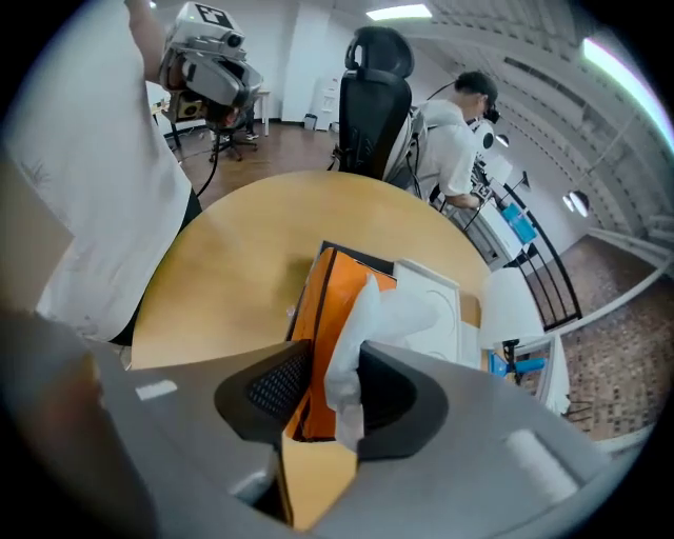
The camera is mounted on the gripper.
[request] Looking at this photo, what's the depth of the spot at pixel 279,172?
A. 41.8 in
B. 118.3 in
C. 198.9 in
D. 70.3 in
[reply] D.
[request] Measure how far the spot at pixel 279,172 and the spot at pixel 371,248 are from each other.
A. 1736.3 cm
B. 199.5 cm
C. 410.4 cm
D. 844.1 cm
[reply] B.
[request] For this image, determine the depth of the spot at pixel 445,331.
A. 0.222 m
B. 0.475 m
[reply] A.
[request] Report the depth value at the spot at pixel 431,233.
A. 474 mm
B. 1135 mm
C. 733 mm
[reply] A.
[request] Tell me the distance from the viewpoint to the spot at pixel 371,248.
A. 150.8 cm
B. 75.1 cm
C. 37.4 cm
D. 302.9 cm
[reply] C.
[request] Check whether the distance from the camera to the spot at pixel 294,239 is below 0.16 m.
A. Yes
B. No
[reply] B.
